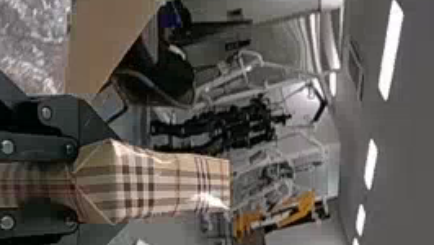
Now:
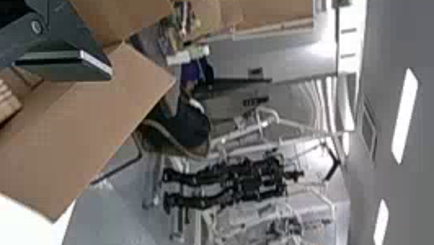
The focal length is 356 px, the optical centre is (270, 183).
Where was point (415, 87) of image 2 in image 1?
[400, 19]
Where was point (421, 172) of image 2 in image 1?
[408, 107]
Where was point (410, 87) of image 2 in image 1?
[395, 20]
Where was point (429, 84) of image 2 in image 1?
[414, 14]
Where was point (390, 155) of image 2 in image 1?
[377, 94]
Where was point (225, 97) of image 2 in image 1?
[206, 42]
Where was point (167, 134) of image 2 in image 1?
[150, 84]
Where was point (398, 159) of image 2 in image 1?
[385, 97]
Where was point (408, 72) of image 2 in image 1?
[393, 4]
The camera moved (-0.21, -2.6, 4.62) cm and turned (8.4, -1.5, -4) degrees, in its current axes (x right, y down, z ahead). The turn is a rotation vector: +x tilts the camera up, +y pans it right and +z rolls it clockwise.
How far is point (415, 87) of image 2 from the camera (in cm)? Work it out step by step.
In image 1: (400, 19)
Lens distortion: small
Corrected for the turn = (400, 19) rotated by (-8.4, 1.5, 4) degrees = (412, 87)
Shift in x = 412 - 415 = -3 px, too small to triangulate
Depth by eye: about 371.9 cm
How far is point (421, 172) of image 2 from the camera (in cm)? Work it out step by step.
In image 1: (408, 107)
Lens distortion: small
Corrected for the turn = (408, 107) rotated by (-8.4, 1.5, 4) degrees = (419, 170)
Shift in x = 419 - 421 = -2 px, too small to triangulate
Depth by eye: about 389.3 cm
